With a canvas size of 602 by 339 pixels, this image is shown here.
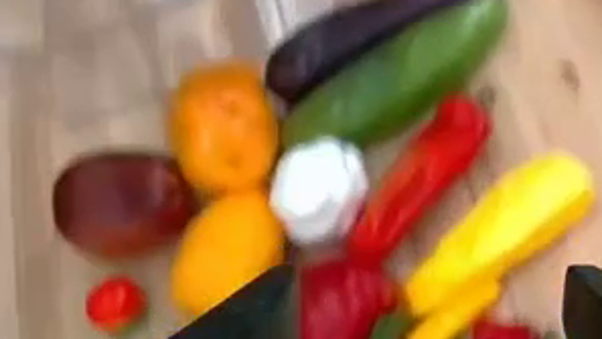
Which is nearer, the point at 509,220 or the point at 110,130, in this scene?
the point at 509,220

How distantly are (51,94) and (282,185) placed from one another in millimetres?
241

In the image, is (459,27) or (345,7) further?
(345,7)

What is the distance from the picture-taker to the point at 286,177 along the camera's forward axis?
1.186 feet

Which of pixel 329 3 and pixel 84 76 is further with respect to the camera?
pixel 84 76

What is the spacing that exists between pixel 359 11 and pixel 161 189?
16.4 centimetres

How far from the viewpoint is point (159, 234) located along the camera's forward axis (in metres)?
0.40

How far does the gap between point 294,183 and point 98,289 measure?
0.14 m

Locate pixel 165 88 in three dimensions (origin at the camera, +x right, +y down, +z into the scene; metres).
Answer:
(-0.094, -0.057, 0.485)

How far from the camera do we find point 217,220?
369mm

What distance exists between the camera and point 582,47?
0.39 meters

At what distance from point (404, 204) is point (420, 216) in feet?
0.10

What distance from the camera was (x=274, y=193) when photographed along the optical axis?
36.5 centimetres

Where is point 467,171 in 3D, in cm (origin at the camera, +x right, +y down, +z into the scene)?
(9.9, 0.1, 38.6)

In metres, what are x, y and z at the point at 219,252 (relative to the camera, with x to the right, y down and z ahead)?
(-0.042, 0.044, 0.358)

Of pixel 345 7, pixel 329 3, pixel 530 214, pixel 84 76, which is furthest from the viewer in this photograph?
pixel 84 76

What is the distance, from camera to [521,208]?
13.02 inches

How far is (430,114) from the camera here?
0.41 metres

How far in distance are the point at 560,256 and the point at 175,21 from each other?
0.33 m

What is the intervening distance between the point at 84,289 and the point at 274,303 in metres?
0.38

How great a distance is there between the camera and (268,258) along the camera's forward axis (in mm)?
364

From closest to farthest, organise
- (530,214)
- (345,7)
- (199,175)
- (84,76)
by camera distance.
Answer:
(530,214), (199,175), (345,7), (84,76)

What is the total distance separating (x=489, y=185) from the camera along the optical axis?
377 mm
